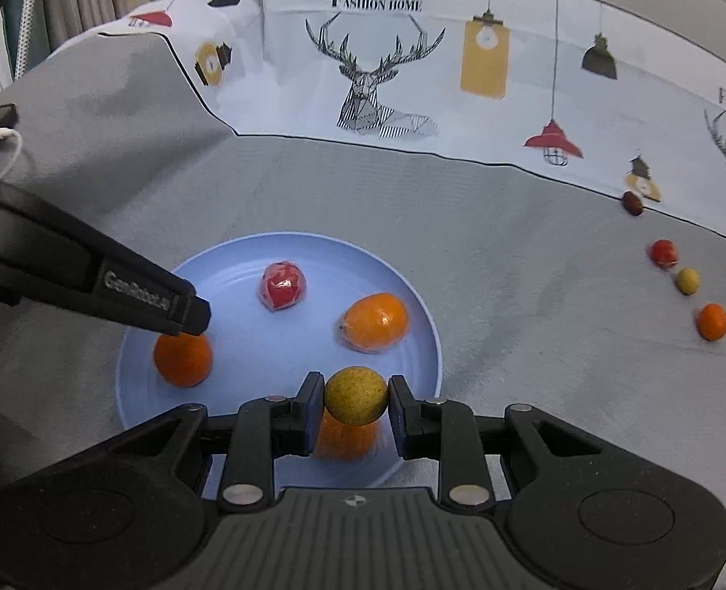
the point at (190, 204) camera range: 34.0 cm
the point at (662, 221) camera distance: 36.5 cm
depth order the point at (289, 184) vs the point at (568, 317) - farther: The point at (289, 184)
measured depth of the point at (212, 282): 27.4 cm
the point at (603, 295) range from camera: 28.8 cm
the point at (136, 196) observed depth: 32.4 cm
